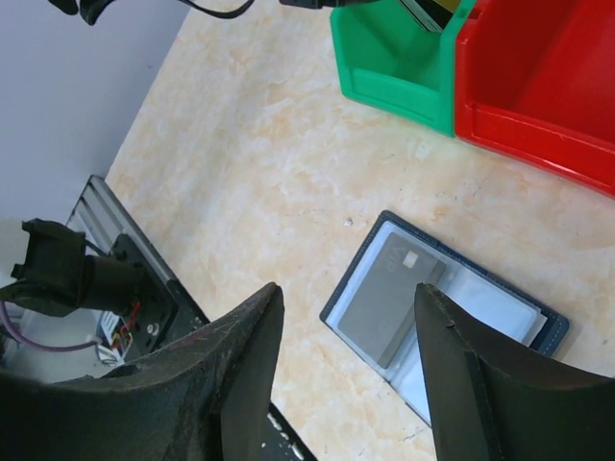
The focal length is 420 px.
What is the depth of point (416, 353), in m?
0.28
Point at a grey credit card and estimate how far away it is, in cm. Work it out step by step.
Location: (377, 321)
Edge pixels: (361, 348), (420, 246)
Span in pixels = √((420 - 361)² + (348 - 246)²) = 118 px
Real span ≈ 8.5 cm
Depth = focal length × real span / span in pixels = 420 × 8.5 / 118 = 30.3 cm
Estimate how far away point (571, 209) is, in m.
0.25
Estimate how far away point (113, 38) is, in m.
0.65
